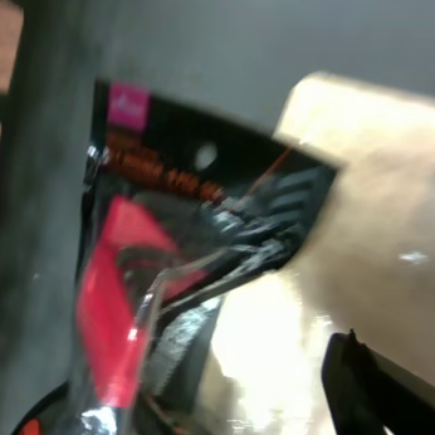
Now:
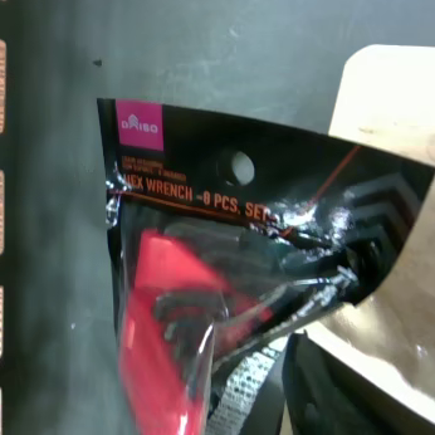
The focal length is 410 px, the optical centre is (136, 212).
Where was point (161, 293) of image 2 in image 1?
[123, 246]
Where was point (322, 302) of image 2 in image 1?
[249, 267]
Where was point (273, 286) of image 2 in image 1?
[213, 250]
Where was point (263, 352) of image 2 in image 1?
[196, 310]
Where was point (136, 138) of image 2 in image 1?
[122, 118]
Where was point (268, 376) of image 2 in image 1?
[198, 332]
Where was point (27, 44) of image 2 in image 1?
[41, 19]
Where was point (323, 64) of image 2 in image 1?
[281, 83]
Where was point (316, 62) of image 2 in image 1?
[276, 80]
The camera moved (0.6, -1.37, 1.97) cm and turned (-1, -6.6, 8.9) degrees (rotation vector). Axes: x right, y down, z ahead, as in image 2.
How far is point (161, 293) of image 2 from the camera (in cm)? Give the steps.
Match in image 1: (123, 246)
Lens distortion: small
Corrected for the turn = (123, 246) rotated by (1, 6.6, -8.9) degrees = (175, 237)
Shift in y = 237 − 293 = -56 px
Pixels from centre = 237 − 212 = 25 px
Depth = (focal length × move down − pixels from centre × move ahead) / shift = (410 × (-1.37) − 25 × 1.97) / (-56) = (-561.7 − 49.25) / (-56) = -610.95 / (-56) = 10.9 cm
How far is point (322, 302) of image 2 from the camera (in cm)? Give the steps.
Match in image 1: (249, 267)
Lens distortion: small
Corrected for the turn = (249, 267) rotated by (1, 6.6, -8.9) degrees = (308, 239)
Shift in y = 239 − 302 = -63 px
Pixels from centre = 239 − 212 = 27 px
Depth = (focal length × move down − pixels from centre × move ahead) / shift = (410 × (-1.37) − 27 × 1.97) / (-63) = (-561.7 − 53.19) / (-63) = -614.89 / (-63) = 9.8 cm
